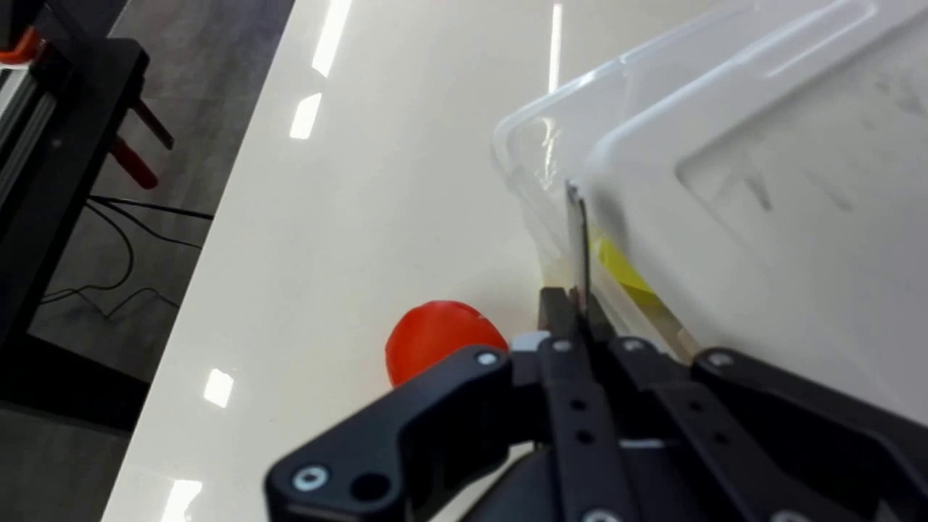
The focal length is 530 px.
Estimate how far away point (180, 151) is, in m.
1.460
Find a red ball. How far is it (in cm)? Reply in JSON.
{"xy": [443, 325], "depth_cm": 22.9}
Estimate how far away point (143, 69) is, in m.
0.529
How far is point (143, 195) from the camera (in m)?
1.397
